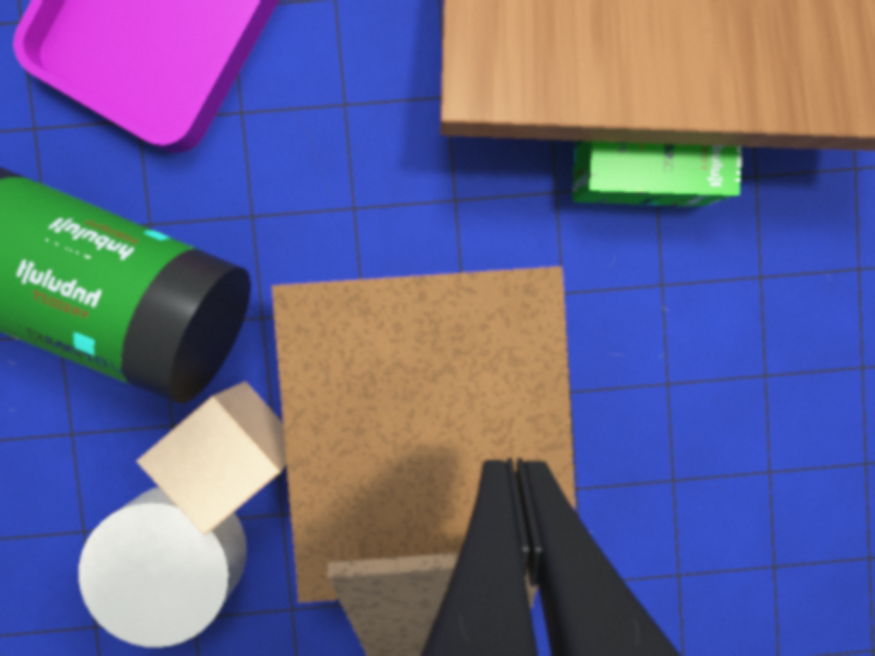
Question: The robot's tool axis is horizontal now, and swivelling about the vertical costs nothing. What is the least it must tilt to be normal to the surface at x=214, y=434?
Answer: 90°

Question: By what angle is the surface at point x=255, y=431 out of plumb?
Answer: 1°

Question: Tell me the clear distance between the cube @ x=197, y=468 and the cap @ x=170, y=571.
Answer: 0.4 cm

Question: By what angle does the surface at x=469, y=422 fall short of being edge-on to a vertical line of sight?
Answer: 90°

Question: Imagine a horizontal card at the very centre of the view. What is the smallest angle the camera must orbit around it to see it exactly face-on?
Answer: 3°

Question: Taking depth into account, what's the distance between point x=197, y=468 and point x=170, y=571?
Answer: 4.5 cm

